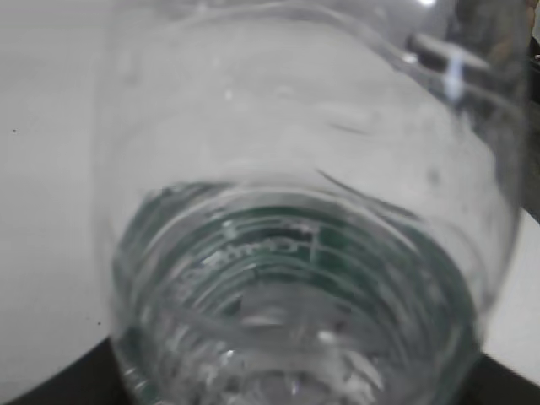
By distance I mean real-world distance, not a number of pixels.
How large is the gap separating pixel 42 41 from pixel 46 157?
0.465ft

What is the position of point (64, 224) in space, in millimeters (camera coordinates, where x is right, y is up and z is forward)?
(-96, -16, 193)

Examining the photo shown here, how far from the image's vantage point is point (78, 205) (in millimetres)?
202

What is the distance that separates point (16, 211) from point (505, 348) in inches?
9.25

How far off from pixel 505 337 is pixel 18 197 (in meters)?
0.241

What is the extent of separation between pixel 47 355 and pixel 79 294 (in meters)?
0.027

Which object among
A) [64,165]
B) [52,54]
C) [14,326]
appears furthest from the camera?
[52,54]

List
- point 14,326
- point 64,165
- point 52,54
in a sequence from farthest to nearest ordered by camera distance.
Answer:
point 52,54 > point 64,165 > point 14,326

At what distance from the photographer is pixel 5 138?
8.89 inches

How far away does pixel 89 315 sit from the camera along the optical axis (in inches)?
6.42

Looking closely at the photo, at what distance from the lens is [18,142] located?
0.743 ft

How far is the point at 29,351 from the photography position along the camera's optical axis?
0.149 meters

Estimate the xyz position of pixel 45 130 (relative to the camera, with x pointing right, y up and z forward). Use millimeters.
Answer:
(-130, 35, 239)

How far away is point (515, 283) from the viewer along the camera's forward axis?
22.1cm

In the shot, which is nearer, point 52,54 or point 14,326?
point 14,326

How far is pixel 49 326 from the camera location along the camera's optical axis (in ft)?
0.515

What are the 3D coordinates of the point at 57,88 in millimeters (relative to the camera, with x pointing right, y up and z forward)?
(-141, 67, 274)

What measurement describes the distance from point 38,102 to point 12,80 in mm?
30

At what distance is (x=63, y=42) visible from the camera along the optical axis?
32.1 cm

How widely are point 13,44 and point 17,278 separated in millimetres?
213

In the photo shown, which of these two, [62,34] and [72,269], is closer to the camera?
[72,269]

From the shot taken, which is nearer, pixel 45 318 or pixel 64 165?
pixel 45 318

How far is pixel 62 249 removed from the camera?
0.182 metres
